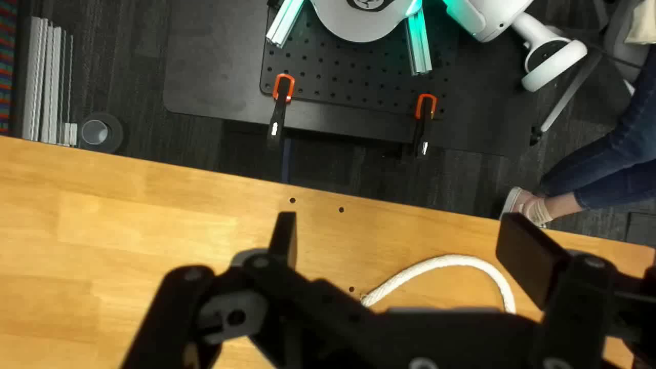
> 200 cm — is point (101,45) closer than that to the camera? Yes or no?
yes
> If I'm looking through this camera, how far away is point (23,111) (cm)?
Approximately 135.8 cm.
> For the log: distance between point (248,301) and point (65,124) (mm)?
Straight line: 1637 mm.
